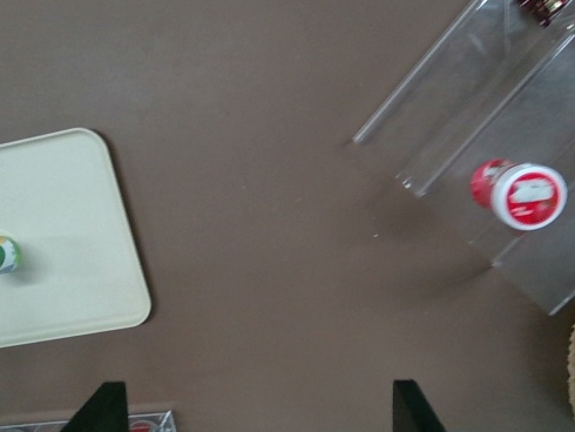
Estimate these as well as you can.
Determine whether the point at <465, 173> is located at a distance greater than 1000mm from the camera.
No
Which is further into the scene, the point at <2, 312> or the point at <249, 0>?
The point at <2, 312>
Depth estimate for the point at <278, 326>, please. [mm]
~599mm
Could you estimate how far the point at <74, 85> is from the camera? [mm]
~553mm
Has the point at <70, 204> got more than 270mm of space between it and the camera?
Yes
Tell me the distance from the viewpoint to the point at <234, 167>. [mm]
~559mm
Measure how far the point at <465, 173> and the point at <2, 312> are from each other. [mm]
~625mm
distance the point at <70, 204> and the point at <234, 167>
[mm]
~220mm
